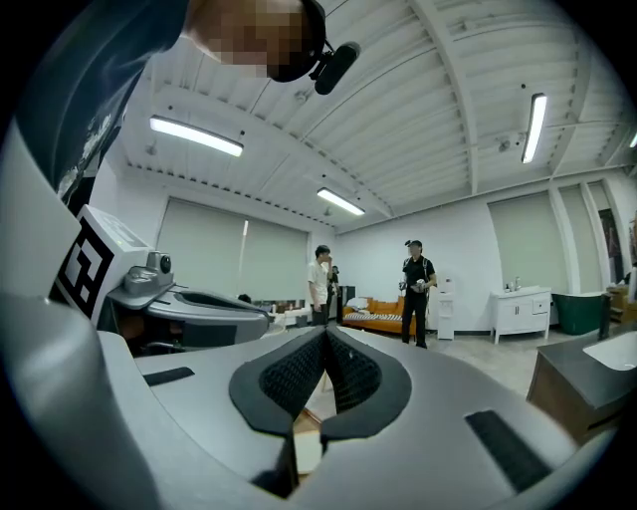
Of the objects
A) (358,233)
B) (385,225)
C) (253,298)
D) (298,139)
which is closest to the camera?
(298,139)

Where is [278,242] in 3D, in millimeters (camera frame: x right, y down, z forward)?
(-1194, -314, 3691)

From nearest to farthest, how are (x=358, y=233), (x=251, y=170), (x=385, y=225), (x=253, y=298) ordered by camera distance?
1. (x=251, y=170)
2. (x=253, y=298)
3. (x=385, y=225)
4. (x=358, y=233)

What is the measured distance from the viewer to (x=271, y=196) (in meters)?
3.050

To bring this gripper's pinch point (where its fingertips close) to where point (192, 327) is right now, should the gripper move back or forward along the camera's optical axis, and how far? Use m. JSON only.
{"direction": "back", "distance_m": 0.023}

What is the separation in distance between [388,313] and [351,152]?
10.165ft

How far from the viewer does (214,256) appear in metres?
2.744

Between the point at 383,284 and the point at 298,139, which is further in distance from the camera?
the point at 383,284

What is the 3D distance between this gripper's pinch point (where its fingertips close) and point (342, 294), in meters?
3.755

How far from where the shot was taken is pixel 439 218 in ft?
8.858

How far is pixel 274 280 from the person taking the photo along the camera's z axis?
11.517 feet

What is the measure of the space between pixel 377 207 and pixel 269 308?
324.2cm

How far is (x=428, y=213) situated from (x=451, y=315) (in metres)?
2.115

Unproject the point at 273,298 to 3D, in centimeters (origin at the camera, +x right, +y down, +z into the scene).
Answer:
(-125.9, 103.8, 344.1)

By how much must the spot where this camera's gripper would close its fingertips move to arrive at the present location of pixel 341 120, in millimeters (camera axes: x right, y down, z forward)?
(188, -1579, 1263)

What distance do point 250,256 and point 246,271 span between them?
350mm

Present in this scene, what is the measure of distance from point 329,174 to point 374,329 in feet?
9.806

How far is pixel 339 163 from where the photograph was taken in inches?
82.19

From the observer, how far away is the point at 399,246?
3303 millimetres

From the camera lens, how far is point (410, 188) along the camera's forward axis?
8.432ft

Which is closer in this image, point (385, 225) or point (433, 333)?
point (433, 333)

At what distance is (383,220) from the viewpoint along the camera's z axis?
3556 mm

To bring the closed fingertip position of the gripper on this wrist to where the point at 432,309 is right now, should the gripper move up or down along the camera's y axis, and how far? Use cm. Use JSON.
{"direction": "down", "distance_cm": 103.1}

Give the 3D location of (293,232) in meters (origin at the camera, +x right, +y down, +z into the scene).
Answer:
(-0.882, -0.608, 4.010)

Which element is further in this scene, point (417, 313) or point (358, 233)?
point (358, 233)

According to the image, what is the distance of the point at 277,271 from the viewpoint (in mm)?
3594

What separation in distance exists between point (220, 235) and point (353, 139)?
306.8 centimetres
